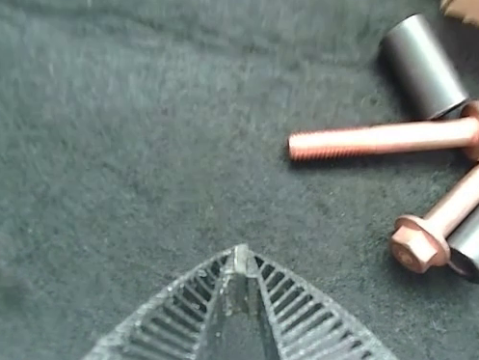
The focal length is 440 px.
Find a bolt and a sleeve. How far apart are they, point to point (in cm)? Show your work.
Bolt: at (389, 139), depth ~ 15.1 cm
Sleeve: at (421, 64), depth ~ 15.3 cm
Offset in the image plane ~ 2.9 cm
Depth offset = 15.3 - 15.1 = 0.2 cm
Straight-line distance = sqrt(offset in the image plane**2 + depth offset**2) = sqrt(2.9**2 + 0.2**2) = 2.9 cm
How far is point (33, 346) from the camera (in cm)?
12.8
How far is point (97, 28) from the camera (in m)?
0.15
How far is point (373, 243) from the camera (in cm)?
15.2
